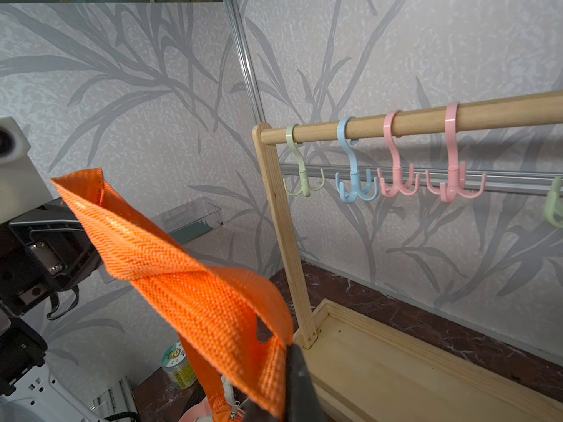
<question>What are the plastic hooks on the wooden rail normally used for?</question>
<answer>They are normally used for hanging items such as bags, clothing or accessories.</answer>
<question>How much is the distance from the blue hook @ (354, 182) to pixel (194, 57)?</question>
<answer>approximately 680 mm</answer>
<question>What distance separates the blue hook @ (354, 182) from the camera?</question>
<answer>approximately 431 mm</answer>
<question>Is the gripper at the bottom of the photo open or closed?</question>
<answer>The gripper appears to be closed on the orange fabric.</answer>
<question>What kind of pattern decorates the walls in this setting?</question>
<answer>The walls are decorated with a grey leaf pattern.</answer>
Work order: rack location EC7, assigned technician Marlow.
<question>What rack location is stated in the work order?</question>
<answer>EC7</answer>
